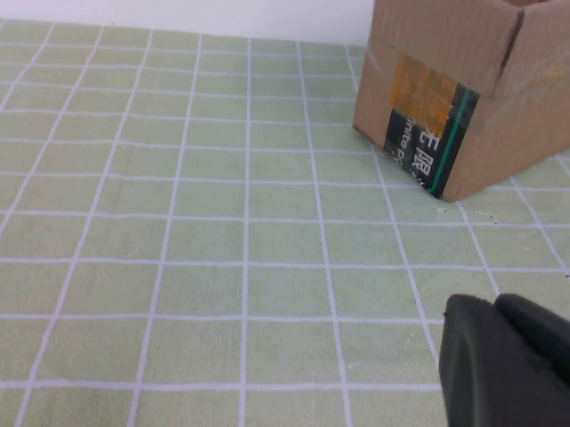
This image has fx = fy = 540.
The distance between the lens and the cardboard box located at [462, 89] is 35.0 centimetres.
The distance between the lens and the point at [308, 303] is 32.0 centimetres.
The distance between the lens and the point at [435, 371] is 28.5 centimetres.
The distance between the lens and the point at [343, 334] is 30.2 centimetres.
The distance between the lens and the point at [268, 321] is 30.9 centimetres.
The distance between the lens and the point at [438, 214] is 38.5 centimetres.
